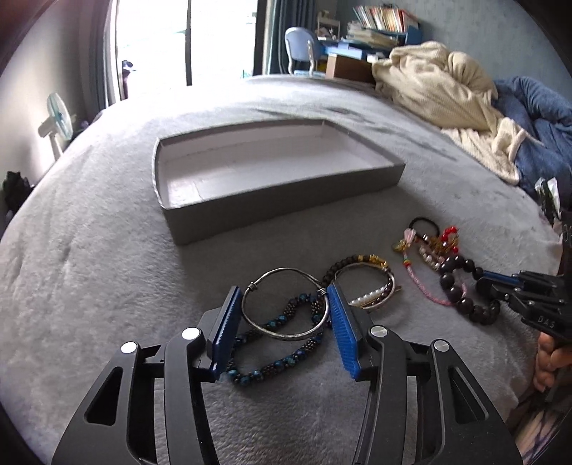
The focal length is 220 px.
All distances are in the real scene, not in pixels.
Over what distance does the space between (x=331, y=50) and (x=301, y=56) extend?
50.7 centimetres

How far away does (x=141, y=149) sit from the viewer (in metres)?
0.304

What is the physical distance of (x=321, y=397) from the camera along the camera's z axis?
0.301ft

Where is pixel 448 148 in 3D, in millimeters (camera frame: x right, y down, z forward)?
(550, -298, 553)

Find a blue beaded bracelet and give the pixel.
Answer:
[282, 361]

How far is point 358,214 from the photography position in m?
0.220

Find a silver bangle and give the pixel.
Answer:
[286, 303]

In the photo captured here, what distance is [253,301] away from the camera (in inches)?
5.49

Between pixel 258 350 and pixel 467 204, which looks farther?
pixel 467 204

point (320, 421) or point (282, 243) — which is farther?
point (282, 243)

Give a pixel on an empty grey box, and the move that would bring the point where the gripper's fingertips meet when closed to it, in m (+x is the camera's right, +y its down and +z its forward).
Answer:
[286, 200], offset (0.000, -0.066, 0.060)

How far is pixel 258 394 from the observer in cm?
9.2

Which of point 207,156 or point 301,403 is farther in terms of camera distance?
point 207,156

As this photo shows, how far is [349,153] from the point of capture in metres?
0.335

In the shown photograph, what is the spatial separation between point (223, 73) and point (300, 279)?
281.0 centimetres

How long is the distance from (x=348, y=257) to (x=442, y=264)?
0.098 meters

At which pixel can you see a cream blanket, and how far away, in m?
(439,86), 0.627 m

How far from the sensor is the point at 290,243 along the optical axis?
0.181 meters

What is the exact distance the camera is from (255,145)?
0.318 metres

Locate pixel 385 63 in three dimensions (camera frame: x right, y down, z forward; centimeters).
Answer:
(56.1, -98.0, 86.4)

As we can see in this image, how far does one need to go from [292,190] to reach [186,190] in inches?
4.81
